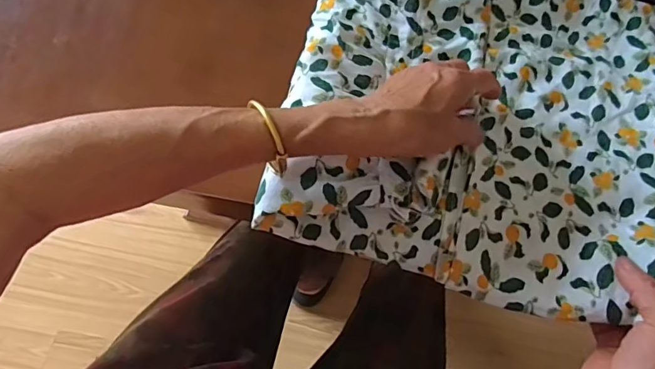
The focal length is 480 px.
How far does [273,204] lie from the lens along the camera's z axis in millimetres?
356

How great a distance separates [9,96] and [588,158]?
1.648ft

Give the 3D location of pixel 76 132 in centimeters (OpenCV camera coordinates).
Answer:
(-13.3, -2.9, 26.4)

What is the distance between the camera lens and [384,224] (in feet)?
1.255

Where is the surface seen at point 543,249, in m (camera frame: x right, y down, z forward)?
(0.171, 0.051, 0.370)

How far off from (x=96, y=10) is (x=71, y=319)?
0.796 meters

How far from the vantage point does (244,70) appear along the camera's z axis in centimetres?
43.3

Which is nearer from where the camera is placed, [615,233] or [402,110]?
[402,110]

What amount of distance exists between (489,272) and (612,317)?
3.54 inches

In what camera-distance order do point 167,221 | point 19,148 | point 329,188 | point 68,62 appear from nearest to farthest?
point 19,148
point 329,188
point 68,62
point 167,221

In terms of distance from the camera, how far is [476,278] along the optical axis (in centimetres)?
36.6

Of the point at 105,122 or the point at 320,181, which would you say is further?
the point at 320,181

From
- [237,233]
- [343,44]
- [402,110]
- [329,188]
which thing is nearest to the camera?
[402,110]

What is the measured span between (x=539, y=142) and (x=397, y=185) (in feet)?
0.473

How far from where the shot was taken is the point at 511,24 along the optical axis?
17.40 inches

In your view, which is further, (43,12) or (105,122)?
(43,12)

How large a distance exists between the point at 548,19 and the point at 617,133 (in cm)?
13.2

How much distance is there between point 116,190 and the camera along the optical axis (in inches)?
10.59

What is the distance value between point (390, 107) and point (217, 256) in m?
0.339

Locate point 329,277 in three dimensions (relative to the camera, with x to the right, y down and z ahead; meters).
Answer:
(0.007, 0.180, 0.960)

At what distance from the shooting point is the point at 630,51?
43.9 cm

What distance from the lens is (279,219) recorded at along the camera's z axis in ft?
1.234

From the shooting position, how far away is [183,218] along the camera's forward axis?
3.584 ft
